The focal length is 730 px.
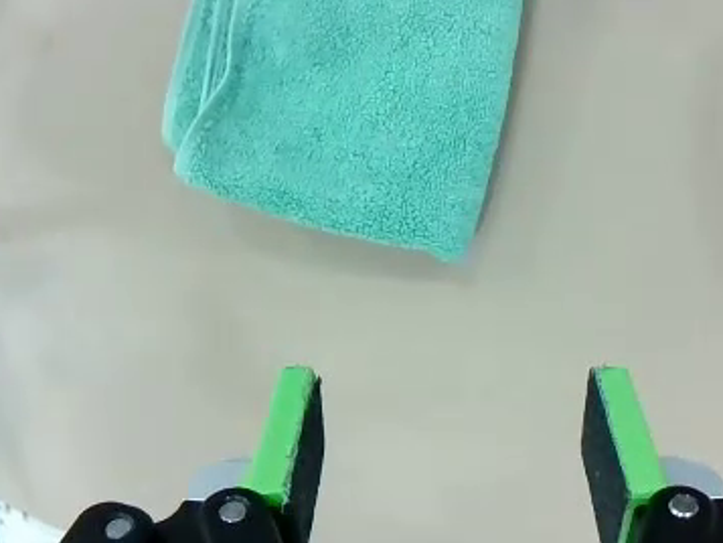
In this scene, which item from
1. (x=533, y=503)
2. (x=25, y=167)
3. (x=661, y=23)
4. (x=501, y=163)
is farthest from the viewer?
(x=25, y=167)

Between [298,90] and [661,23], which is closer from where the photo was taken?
[661,23]

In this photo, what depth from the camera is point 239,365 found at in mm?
440

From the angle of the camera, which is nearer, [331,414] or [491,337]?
[491,337]

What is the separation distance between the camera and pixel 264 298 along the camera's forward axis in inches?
16.64

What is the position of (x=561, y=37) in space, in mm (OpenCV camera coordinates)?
(96, -112, 331)

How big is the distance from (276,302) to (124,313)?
0.115 metres

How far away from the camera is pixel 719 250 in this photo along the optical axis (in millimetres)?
327

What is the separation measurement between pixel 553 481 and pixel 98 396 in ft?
1.013

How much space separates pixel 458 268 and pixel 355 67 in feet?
0.379

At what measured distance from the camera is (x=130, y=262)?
1.485 feet

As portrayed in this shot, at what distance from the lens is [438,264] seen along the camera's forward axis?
38.1 cm

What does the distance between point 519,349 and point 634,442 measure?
26.4cm

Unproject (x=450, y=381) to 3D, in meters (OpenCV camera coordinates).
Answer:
(0.047, 0.060, 0.393)

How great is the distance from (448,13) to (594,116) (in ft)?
0.284

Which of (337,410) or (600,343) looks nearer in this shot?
(600,343)

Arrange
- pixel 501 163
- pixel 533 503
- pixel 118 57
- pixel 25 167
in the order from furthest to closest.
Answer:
1. pixel 25 167
2. pixel 118 57
3. pixel 533 503
4. pixel 501 163

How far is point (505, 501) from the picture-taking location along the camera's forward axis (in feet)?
1.307

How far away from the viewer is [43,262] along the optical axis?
19.02 inches

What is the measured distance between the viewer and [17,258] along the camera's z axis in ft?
1.616

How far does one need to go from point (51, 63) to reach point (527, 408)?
36.6 cm

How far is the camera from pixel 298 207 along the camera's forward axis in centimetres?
37.1

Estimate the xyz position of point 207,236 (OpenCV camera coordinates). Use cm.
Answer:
(-9.1, -2.0, 42.7)
